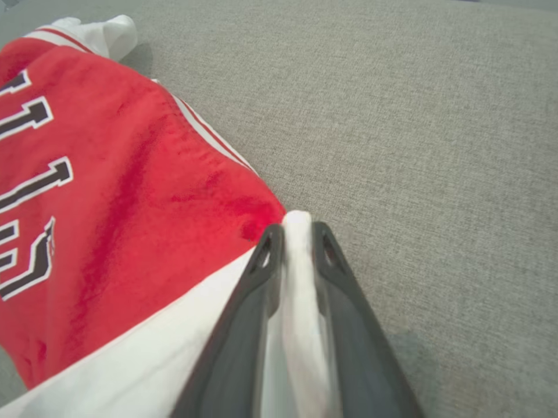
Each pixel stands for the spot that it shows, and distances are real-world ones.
dist the spot at 465,132 to the spot at 521,337? Roughly is fine. Reply in plain English. About 10 cm apart.
dist the spot at 548,82 to the spot at 487,258? Roughly is fine. Reply in plain English. About 11 cm apart.
dist the spot at 199,167 to the spot at 372,187? Roughly is fine. Reply in plain English. About 9 cm apart.
depth from camera for the spot at 487,258
Roughly is fine. Reply in plain English. Looks like 12 cm.
Can you tell me which is farther away, the spot at 521,337 or the spot at 465,132? Reply in plain English. The spot at 465,132 is farther.
depth from camera for the spot at 199,167
Roughly is fine. Reply in plain English. Estimated at 15 cm.
The spot at 371,48 vs the spot at 372,187: is the first one nearer the camera? (Y/N) N
Is the separation between the spot at 548,82 and the camera under 32 cm? (Y/N) Y
